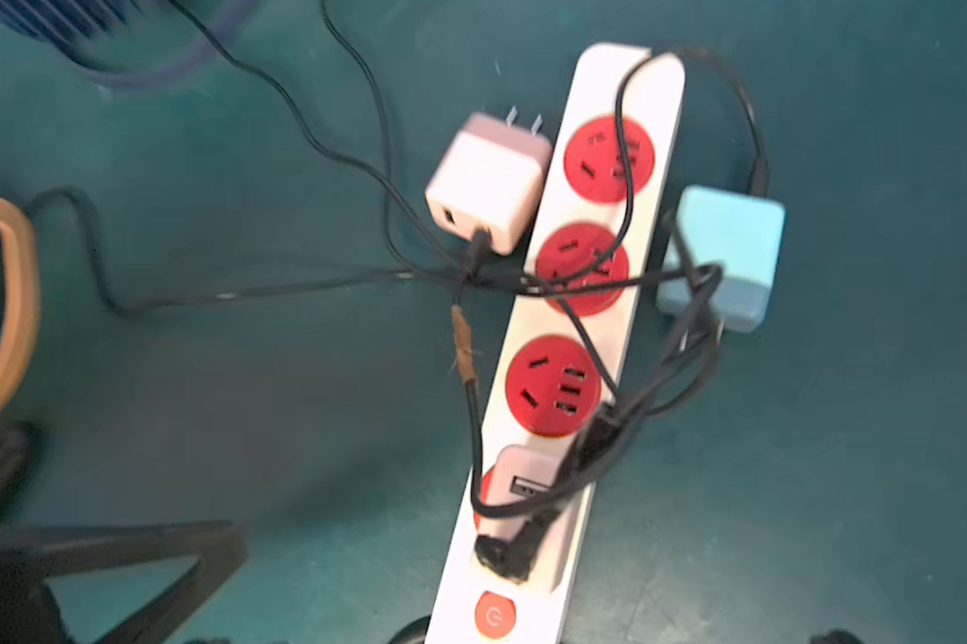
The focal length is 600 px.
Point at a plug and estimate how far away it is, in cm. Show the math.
Location: (486, 183)
Endpoints: (446, 153), (539, 196)
Apparent size = sqrt((539 - 446)^2 + (196 - 153)^2) = 102 px
Actual size: about 4.7 cm
Depth = focal length * actual size / apparent size = 600 * 4.7 / 102 = 27.6 cm
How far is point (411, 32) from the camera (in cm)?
32.4
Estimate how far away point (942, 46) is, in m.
0.267
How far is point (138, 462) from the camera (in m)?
0.306
